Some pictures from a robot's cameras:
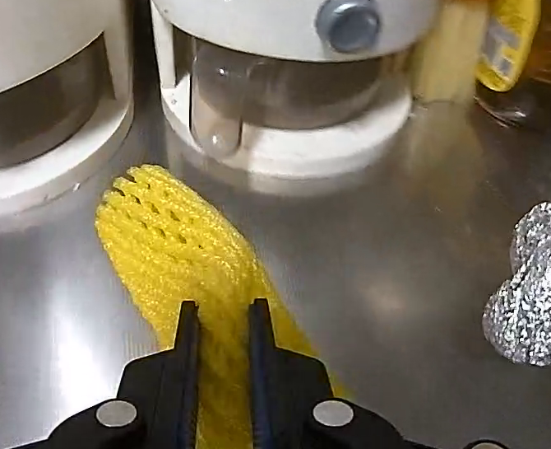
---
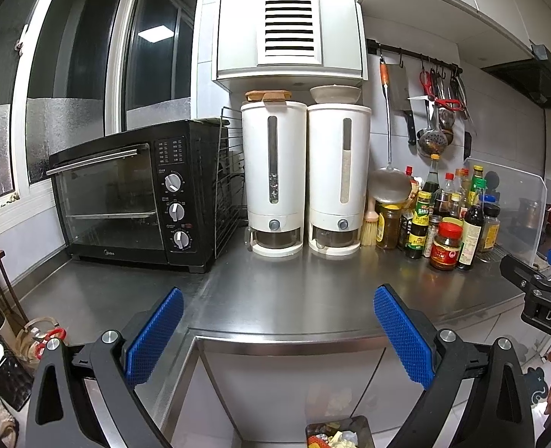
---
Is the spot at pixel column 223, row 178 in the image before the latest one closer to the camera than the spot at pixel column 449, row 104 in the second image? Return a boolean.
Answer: True
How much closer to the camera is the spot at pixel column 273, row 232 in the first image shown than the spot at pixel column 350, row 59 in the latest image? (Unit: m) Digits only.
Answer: 0.272
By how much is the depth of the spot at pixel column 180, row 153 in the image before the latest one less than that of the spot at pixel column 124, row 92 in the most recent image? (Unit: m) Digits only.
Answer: 0.487
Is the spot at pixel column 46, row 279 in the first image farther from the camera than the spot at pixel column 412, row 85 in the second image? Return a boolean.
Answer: False
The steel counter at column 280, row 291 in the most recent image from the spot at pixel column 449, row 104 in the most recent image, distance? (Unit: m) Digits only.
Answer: 0.769
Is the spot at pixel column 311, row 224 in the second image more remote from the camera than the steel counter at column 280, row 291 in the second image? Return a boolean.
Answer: True
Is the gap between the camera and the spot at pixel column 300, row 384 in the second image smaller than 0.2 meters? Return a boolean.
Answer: False
